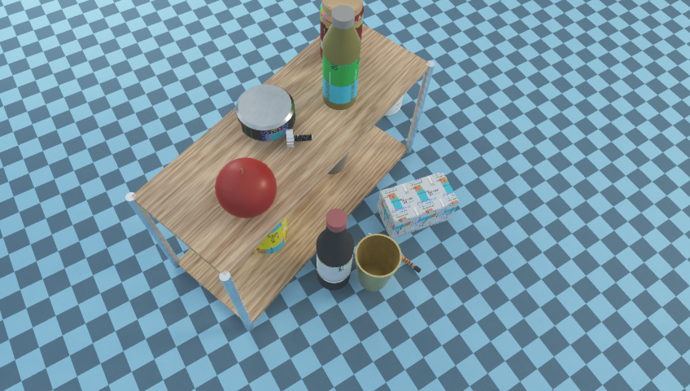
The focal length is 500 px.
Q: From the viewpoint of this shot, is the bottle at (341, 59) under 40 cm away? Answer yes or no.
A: No.
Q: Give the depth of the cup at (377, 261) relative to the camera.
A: 91.0 cm.
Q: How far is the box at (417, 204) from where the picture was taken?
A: 90.4 cm.
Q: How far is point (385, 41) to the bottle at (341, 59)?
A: 19.9 cm.
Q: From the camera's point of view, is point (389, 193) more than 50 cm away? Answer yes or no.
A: Yes.
